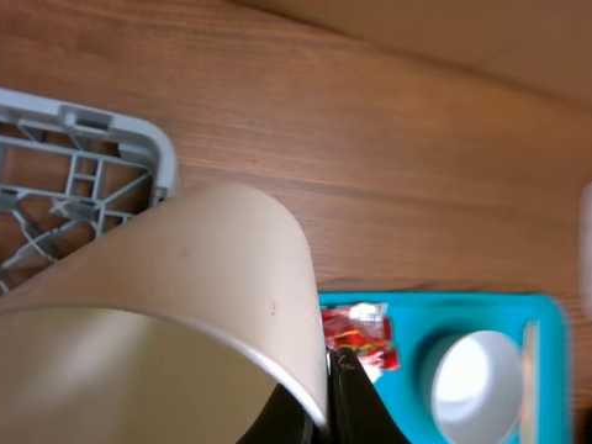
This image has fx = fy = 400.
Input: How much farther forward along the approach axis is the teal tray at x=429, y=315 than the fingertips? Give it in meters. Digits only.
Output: 0.282
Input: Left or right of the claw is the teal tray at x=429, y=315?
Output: right
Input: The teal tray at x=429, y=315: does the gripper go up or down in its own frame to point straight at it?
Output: down
